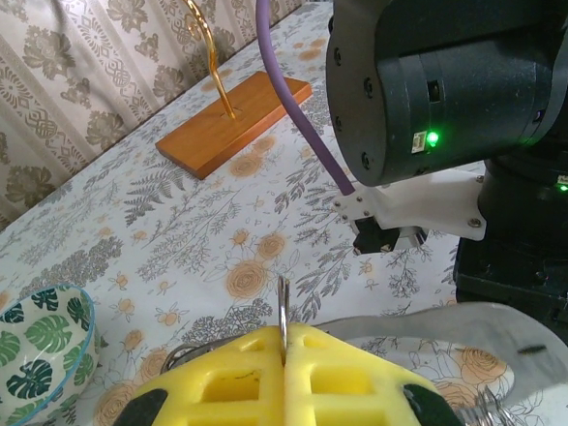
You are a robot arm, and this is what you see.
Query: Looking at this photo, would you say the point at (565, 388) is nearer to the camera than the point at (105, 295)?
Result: yes
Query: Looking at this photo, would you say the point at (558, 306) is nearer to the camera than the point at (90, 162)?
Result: yes
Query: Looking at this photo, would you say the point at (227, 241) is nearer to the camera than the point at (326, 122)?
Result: yes
